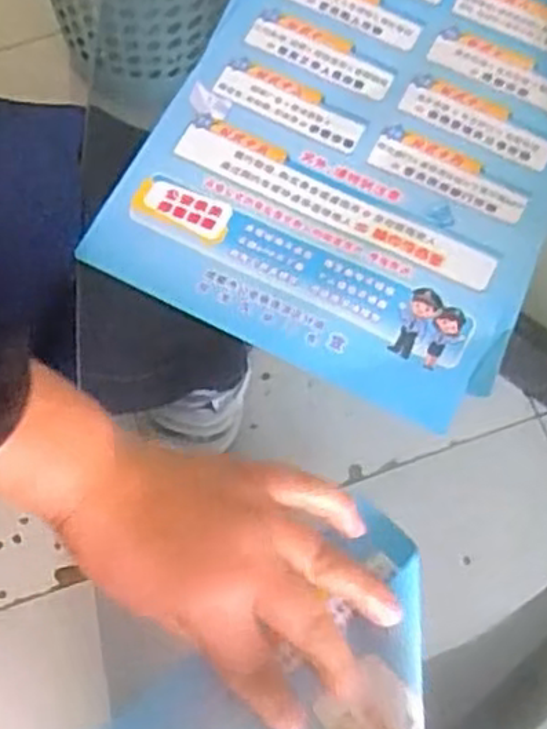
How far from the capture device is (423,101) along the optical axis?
0.52 m

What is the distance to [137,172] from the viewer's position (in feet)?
1.58

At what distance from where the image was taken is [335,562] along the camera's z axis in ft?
1.23

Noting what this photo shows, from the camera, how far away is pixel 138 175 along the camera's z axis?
1.586ft

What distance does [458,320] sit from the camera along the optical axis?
1.526 ft

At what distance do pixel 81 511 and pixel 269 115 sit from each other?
26.9 centimetres

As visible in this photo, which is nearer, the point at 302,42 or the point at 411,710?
the point at 411,710

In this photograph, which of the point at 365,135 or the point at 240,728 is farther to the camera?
the point at 365,135

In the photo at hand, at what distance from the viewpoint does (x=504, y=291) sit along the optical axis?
472 mm

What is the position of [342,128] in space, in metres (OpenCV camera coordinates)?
(0.037, -0.129, 0.506)

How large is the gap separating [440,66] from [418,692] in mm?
345

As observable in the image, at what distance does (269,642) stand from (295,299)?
18.1 centimetres

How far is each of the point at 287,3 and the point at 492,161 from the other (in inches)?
6.05

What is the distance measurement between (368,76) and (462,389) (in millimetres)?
192

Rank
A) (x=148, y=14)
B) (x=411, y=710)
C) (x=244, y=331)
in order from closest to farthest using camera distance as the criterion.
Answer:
1. (x=411, y=710)
2. (x=244, y=331)
3. (x=148, y=14)

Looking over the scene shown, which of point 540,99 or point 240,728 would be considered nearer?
point 240,728

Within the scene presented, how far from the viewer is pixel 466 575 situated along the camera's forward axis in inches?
32.54

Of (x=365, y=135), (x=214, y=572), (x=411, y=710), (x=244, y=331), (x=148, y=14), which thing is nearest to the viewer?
(x=214, y=572)

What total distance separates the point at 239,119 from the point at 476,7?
0.16m

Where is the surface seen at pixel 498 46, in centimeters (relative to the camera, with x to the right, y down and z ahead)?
(12.8, -18.2, 54.2)

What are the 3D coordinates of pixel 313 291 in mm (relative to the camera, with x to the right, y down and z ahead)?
(20, -37, 465)

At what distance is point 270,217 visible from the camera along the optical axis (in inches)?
18.98

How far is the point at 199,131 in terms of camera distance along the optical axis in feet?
1.63
